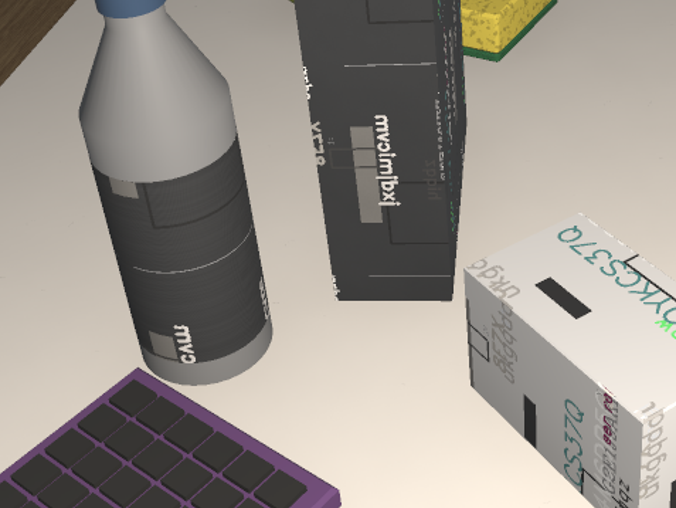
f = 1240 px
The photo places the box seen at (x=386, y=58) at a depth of 0.552 metres.
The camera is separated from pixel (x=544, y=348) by 0.507 metres.
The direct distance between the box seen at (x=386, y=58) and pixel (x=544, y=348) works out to 0.147 metres.
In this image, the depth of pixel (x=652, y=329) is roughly 0.500 metres.
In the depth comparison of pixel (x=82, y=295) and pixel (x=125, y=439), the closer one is pixel (x=125, y=439).
